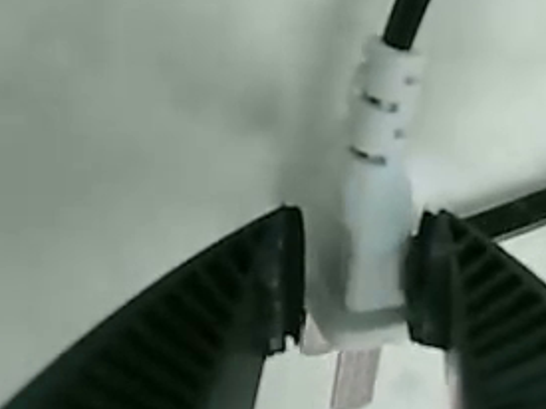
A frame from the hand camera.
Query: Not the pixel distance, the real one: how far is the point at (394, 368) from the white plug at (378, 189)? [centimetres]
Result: 5.0
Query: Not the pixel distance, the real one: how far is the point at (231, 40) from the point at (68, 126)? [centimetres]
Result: 3.0
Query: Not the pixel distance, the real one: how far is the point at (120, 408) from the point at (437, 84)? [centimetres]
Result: 6.6
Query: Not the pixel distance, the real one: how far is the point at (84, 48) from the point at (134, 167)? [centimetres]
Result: 2.1
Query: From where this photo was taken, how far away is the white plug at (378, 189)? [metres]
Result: 0.124
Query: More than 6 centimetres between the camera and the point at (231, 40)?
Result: Yes
